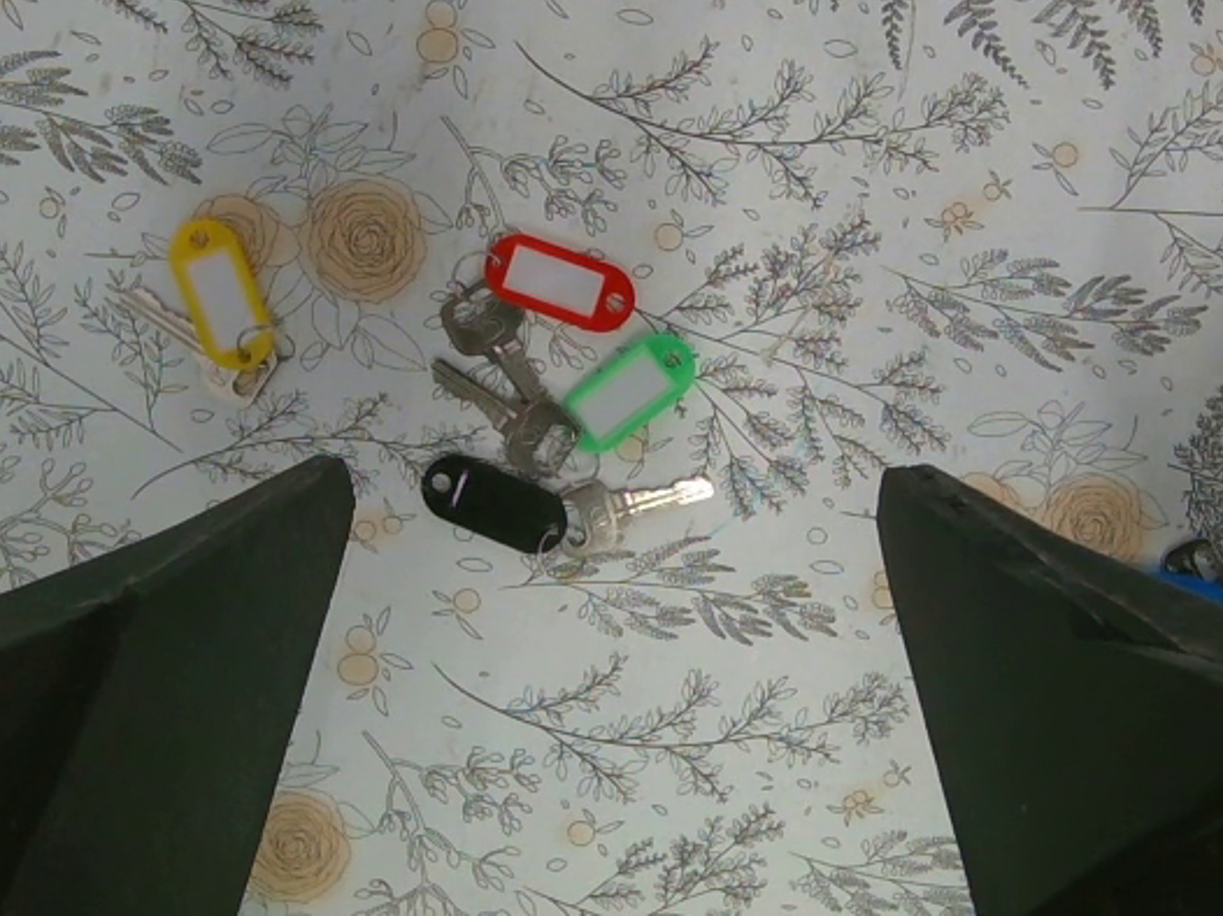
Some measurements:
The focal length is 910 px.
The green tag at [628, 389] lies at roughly 29.2 centimeters from the camera.
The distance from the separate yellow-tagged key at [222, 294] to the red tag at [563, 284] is 10.6 centimeters.
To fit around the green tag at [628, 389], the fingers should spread 2.4 centimeters.
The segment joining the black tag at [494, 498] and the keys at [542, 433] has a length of 2.6 centimeters.
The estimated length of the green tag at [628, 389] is 4.3 centimeters.
